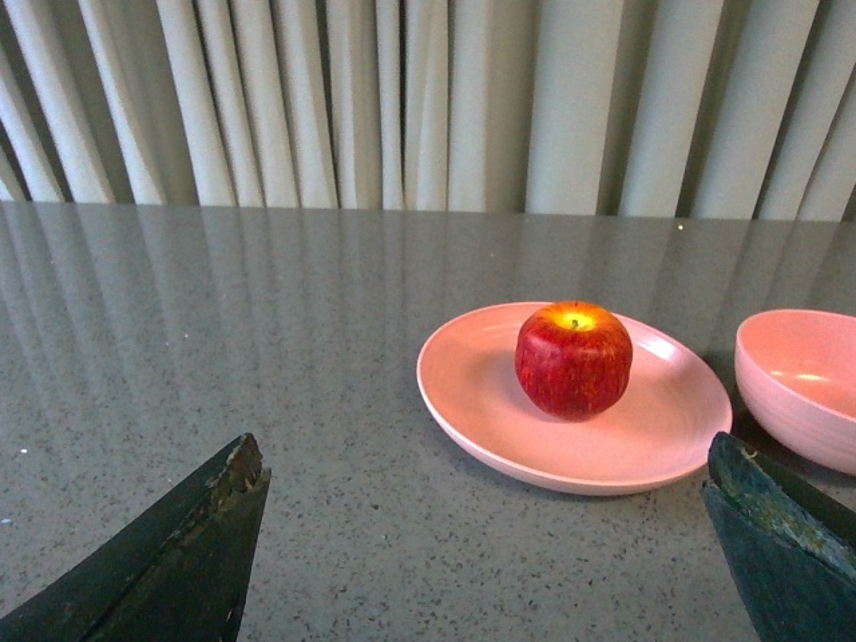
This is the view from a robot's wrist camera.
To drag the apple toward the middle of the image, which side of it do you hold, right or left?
left
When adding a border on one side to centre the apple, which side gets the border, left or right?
right
